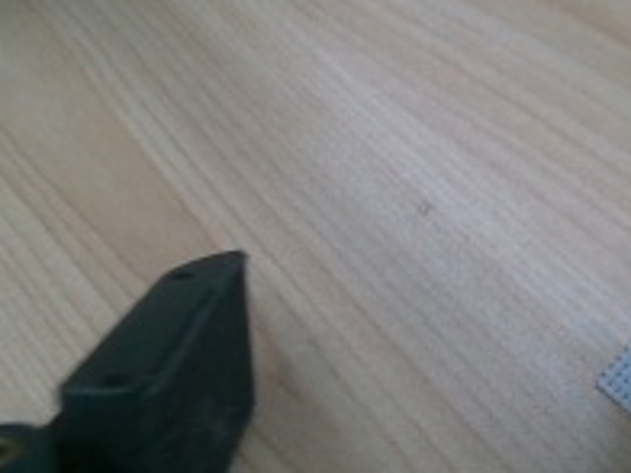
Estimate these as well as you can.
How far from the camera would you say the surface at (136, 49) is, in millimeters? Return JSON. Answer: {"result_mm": 145}
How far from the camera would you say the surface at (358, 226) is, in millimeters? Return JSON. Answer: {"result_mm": 120}
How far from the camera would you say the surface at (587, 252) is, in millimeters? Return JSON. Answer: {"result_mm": 113}
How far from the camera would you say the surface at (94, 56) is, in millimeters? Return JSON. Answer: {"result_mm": 145}
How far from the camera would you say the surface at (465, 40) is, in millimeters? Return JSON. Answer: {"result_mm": 141}
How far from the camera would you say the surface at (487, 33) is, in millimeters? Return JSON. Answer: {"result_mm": 142}
